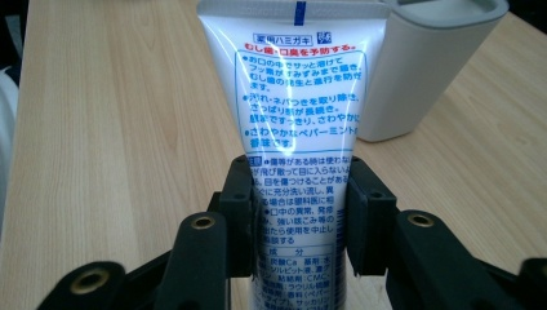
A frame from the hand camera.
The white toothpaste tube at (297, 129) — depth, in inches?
That's 3.1 inches.
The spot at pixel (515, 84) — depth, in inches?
The depth is 12.0 inches.
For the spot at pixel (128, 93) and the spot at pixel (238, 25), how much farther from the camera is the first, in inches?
The spot at pixel (128, 93) is 7.6 inches farther back.
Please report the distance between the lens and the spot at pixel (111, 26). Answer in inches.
It's about 13.0 inches away.
